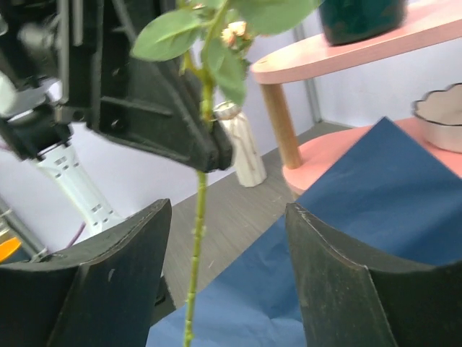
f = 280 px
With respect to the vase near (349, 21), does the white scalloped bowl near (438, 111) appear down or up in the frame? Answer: down
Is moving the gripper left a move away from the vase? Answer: yes
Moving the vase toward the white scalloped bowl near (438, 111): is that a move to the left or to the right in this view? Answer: right
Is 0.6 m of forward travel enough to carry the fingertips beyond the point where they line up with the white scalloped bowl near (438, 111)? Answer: yes
